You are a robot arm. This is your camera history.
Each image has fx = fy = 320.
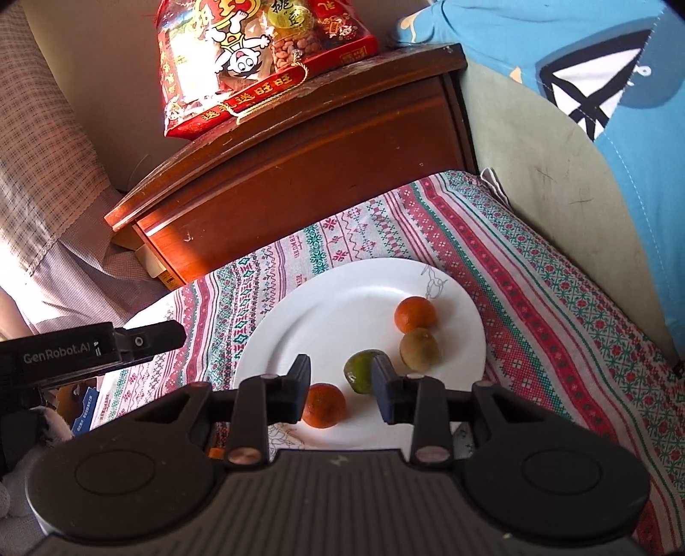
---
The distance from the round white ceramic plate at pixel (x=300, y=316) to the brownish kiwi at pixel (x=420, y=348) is 12.8 cm.
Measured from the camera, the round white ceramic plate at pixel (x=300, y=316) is 28.9 cm away.
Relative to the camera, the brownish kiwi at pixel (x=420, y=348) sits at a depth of 19.6 cm.
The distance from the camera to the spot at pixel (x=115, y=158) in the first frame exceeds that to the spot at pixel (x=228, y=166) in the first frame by 31.3 cm.
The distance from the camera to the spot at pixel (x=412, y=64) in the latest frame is 25.9 cm.
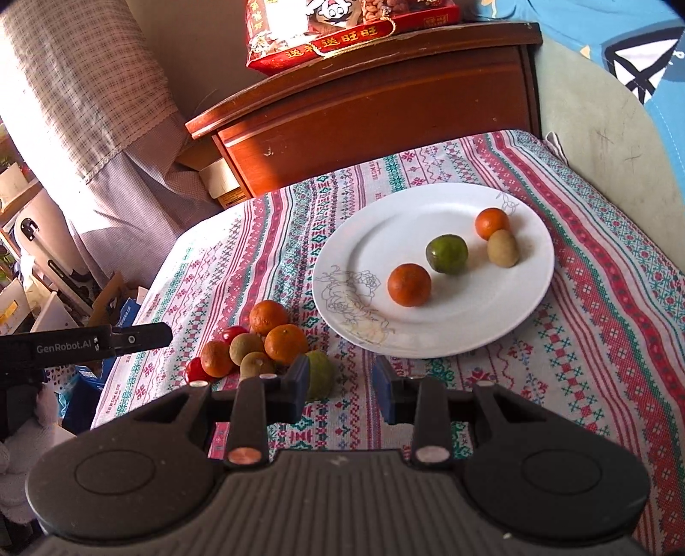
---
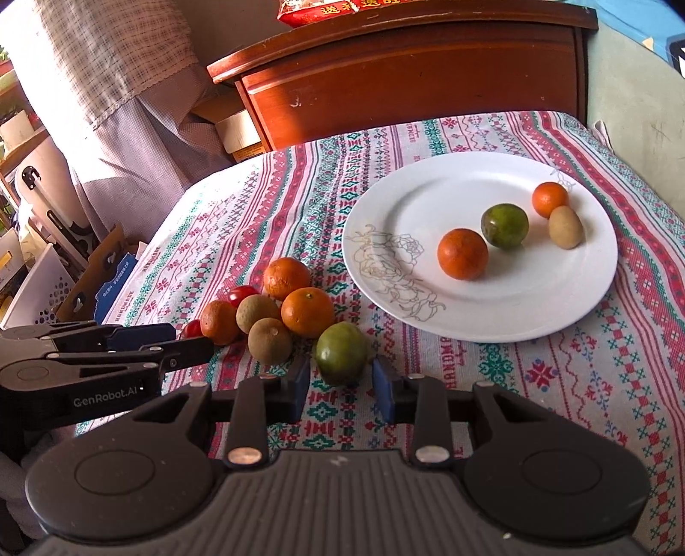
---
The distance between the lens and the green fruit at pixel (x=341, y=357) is 15.3 cm.
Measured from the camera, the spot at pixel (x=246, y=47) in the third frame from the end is 37.7 cm away.
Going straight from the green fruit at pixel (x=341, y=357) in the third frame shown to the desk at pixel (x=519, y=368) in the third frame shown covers 9.3 cm.
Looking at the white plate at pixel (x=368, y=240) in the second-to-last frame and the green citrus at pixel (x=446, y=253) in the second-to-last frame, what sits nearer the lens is the green citrus.
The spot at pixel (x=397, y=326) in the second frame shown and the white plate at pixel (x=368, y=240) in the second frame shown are 11.0 cm apart.
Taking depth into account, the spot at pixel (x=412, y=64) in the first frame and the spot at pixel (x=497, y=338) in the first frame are 27.0 cm apart.
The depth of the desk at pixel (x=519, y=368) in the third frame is 14.0 cm.
